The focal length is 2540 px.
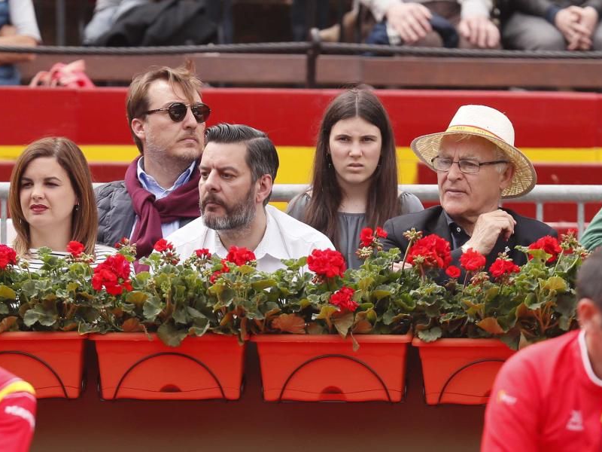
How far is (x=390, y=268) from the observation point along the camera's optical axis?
7.75m

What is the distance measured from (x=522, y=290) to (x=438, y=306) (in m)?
0.25

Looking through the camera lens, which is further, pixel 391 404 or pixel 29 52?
pixel 29 52

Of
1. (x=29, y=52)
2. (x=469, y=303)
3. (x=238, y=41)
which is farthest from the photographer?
(x=238, y=41)

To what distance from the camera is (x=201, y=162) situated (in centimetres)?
953

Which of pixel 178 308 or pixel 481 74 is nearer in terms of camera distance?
pixel 178 308

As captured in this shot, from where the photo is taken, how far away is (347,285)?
7649mm

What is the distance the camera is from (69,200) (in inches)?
388

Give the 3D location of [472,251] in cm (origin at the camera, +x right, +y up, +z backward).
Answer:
(52, -8, -769)

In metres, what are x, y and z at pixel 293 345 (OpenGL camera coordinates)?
(-0.02, -0.35, -7.45)

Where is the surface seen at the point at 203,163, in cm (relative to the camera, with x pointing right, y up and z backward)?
(-36, 23, -937)

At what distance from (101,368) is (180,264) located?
2.26 ft

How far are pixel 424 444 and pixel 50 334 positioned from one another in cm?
117

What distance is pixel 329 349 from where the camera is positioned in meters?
7.45

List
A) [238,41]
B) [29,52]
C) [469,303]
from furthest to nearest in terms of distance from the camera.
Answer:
[238,41] → [29,52] → [469,303]

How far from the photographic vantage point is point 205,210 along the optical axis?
30.4 feet

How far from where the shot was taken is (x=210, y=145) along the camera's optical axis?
942 centimetres

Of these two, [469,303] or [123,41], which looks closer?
[469,303]

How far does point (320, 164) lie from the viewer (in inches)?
409

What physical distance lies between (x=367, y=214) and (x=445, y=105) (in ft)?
17.2

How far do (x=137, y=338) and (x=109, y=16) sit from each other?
975cm

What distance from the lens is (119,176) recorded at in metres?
15.2

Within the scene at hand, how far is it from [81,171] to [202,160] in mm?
706
